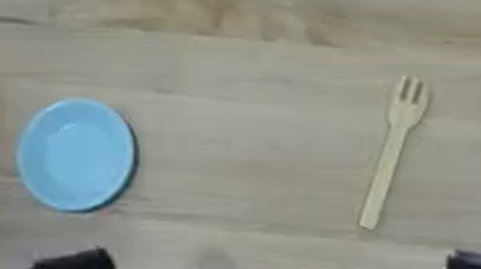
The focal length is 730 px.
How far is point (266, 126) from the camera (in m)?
0.51
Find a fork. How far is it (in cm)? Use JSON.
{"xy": [390, 152], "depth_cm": 49.3}
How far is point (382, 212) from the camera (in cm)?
49.1
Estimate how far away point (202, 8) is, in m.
0.52
